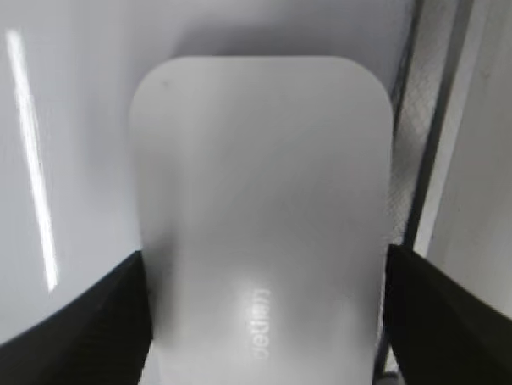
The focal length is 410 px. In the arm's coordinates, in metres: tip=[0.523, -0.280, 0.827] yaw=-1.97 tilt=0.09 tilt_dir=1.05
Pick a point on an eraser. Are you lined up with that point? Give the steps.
Eraser: pixel (263, 230)
Spot straight below the gripper: (268, 275)
Error right in the image ≈ 0.000 m
Error up in the image ≈ 0.022 m
Image right, in the arm's axes = (cos(yaw), sin(yaw)) = (cos(-1.97), sin(-1.97)) = (-0.389, -0.921)
Image up, in the arm's axes = (-sin(yaw), cos(yaw)) = (0.921, -0.389)
Move = error right × image right + error up × image up = 0.000 × (-0.389, -0.921) + 0.022 × (0.921, -0.389) = (0.020, -0.009) m
Target = tip + move = (0.523, -0.280) + (0.020, -0.009) = (0.543, -0.289) m
Length of the move = √(0.020² + (-0.009)²) = 0.022 m
Lined up (within 0.02 m)? 0.022 ≥ 0.02, so no
